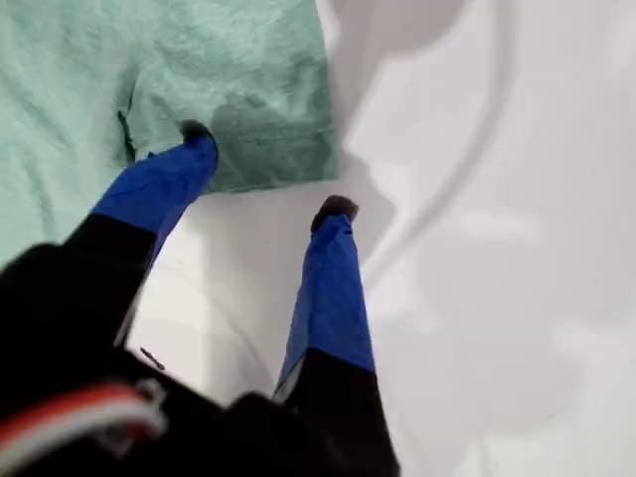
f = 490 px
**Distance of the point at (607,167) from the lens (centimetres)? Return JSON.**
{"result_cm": 17.9}

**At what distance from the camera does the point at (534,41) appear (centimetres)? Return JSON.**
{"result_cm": 17.1}

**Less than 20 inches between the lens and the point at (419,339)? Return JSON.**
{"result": true}

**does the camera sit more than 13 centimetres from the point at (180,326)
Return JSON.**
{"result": true}

